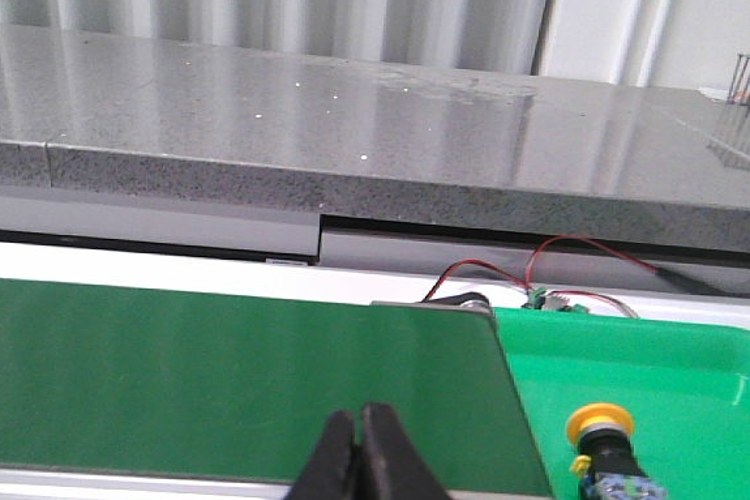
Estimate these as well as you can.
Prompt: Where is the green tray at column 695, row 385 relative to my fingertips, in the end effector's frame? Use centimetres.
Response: 23.7 cm to the right, 15.9 cm down and 30.9 cm forward

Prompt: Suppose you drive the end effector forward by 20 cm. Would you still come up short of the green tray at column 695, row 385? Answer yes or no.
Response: Yes

